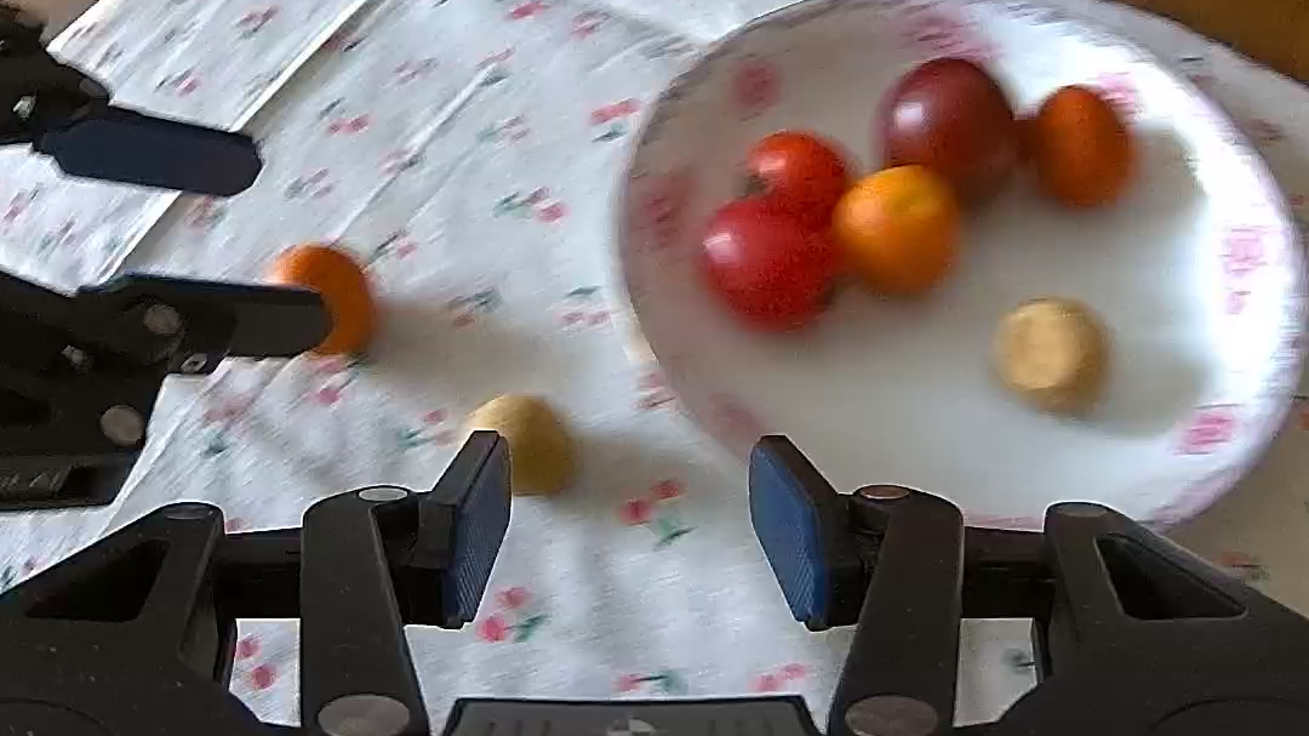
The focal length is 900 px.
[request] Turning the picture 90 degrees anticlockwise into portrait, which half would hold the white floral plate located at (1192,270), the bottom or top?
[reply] Top
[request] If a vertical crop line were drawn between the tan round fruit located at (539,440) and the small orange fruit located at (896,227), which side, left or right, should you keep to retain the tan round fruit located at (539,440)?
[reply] Left
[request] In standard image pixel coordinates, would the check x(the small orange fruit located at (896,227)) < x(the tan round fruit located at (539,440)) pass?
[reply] No
